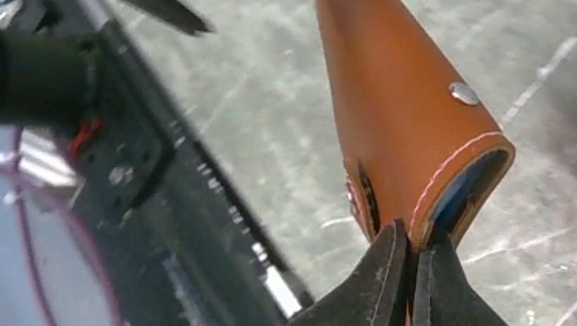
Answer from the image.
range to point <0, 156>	570 mm
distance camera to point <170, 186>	443 mm
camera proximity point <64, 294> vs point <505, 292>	point <505, 292>
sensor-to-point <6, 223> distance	572 mm
